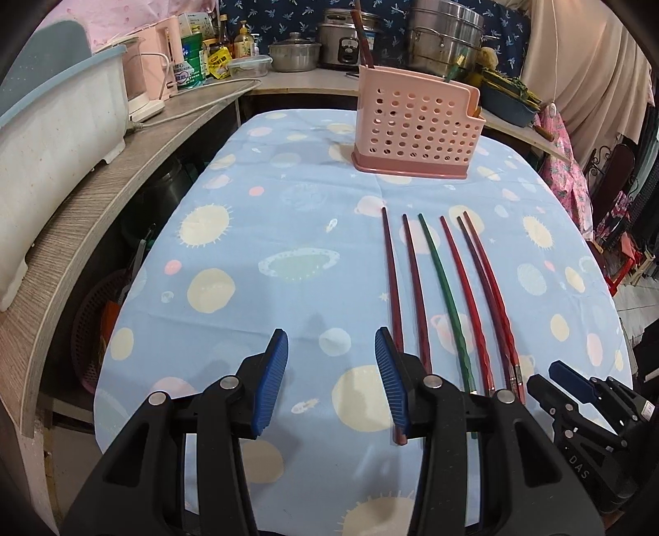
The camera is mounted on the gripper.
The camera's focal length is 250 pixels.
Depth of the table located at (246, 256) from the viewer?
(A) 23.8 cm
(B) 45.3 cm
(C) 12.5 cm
(A)
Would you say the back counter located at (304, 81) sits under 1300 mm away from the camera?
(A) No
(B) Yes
(B)
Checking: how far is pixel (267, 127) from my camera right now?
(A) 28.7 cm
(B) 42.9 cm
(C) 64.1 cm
(B)
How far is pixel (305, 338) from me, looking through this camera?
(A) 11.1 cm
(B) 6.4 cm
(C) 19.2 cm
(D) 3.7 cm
(C)
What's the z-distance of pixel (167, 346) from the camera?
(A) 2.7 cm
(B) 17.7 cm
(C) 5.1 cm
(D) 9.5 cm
(B)
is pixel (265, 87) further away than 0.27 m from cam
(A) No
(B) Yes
(B)
